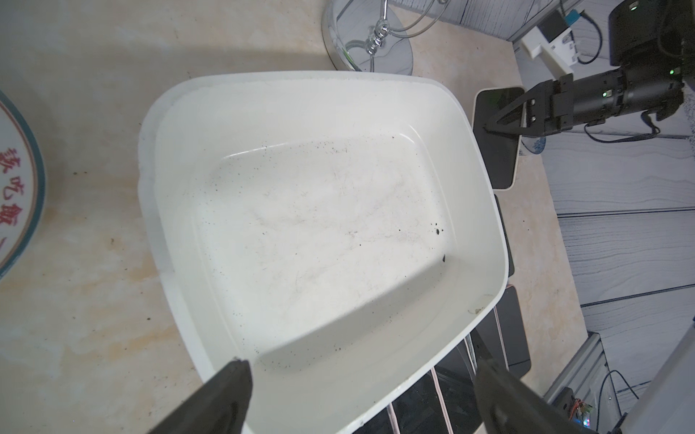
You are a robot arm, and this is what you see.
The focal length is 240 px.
The surface at column 265, row 105 and the surface at column 425, row 169 differ in depth, and the closer of them is the surface at column 265, row 105.
Comparing the surface at column 307, row 16 and the surface at column 98, row 53, the more distant object is the surface at column 307, row 16.
The camera depth at the surface at column 464, row 43 is 494 millimeters.
The z-distance from the camera to the surface at column 118, row 377 is 186 millimeters.
The depth of the surface at column 555, row 212 is 591 millimeters.
